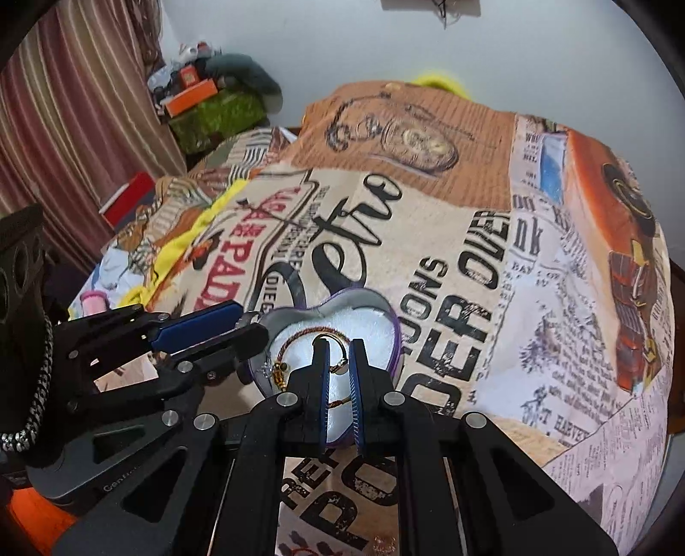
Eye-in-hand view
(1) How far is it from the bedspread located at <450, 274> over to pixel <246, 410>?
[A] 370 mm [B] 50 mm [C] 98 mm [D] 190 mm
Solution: D
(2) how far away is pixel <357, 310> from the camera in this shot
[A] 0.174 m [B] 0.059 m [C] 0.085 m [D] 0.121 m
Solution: A
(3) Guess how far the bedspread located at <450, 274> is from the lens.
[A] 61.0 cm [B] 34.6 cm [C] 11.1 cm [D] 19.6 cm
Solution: D
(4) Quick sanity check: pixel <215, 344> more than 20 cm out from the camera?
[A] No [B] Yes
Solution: A
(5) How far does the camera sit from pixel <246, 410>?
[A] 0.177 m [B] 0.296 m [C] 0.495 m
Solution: A
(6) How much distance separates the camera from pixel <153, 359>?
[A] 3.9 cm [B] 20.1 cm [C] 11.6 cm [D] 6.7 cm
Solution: B
